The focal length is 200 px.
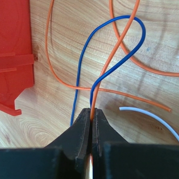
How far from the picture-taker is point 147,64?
121 mm

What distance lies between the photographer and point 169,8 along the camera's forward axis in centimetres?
10.6

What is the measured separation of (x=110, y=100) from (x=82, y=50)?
0.150ft

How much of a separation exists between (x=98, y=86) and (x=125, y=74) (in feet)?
0.07

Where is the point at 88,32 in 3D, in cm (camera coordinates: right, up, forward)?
(-0.1, 4.3, 15.0)

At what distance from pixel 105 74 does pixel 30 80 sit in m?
0.11

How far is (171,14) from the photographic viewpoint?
0.11 metres

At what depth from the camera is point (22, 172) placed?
3.2 centimetres

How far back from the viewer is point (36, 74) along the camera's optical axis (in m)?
0.21

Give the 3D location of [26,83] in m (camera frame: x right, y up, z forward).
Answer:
(-0.067, 0.007, 0.209)

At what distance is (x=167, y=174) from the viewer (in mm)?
31

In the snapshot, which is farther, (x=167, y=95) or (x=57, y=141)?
(x=167, y=95)

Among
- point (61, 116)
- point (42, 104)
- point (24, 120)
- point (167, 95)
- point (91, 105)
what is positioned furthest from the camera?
point (24, 120)

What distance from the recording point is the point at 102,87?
150 mm

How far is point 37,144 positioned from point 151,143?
15.9 cm

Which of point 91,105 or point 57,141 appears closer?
point 57,141

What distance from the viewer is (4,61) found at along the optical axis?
178mm
